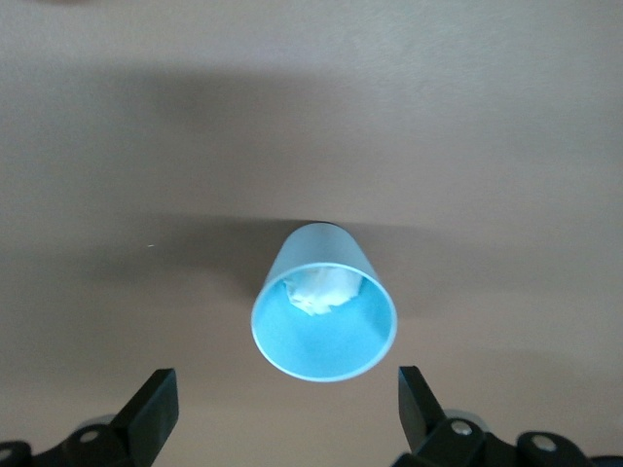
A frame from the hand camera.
What's the range from the camera to the point at (183, 42)?
[A] 36.9cm [B] 21.9cm
B
is the point at (155, 302) behind the point at (481, 411) depth-wise
[A] Yes [B] No
B
Range to the point at (189, 305)?
[A] 14.6cm [B] 7.3cm [C] 29.2cm [D] 3.6cm
C
How far is the point at (155, 302) located from the point at (499, 268)?
[A] 26.3cm [B] 18.2cm
A
